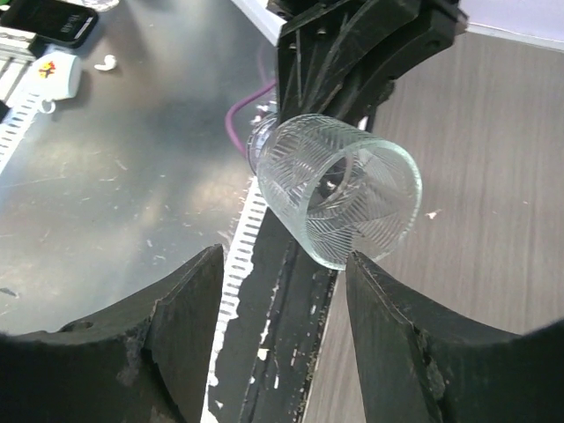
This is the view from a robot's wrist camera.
Looking at this photo, what's the depth of the spot at (520, 125)? 0.535 m.
Depth of the spot at (311, 278) from the viewer? 0.468 m.
Tell me the distance from the viewpoint to the spot at (280, 375). 0.431 m.
Farther one, the spot at (356, 388) or the spot at (546, 116)? The spot at (546, 116).
Tell me the distance between the camera and the spot at (309, 345). 0.442 m.
Depth of the spot at (352, 405) from the viewer? 0.420 m.
